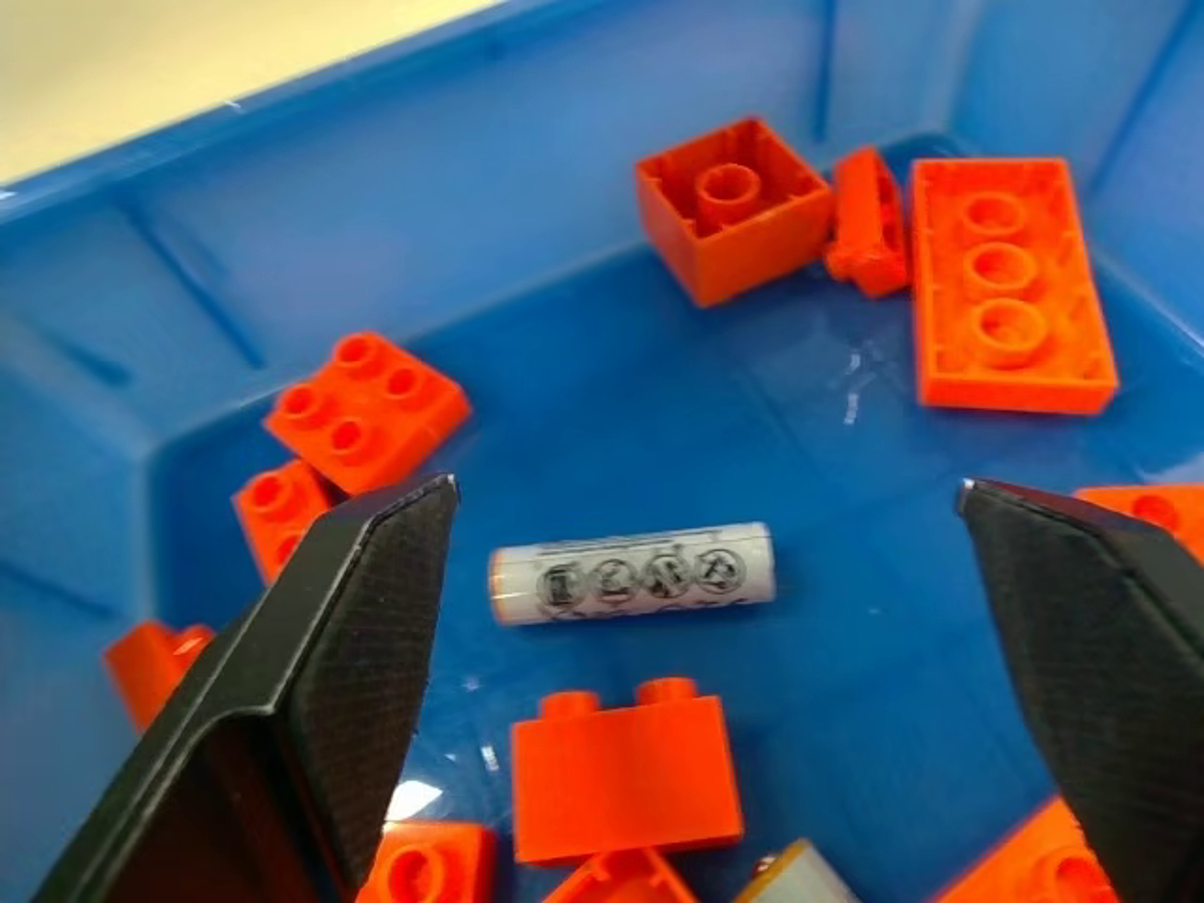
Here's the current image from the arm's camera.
* **the battery seen at column 712, row 565 width across:** 13 mm.
* **the battery seen at column 712, row 565 end-to-end length:** 49 mm.
* **the battery seen at column 712, row 565 distance from viewpoint:** 127 mm.
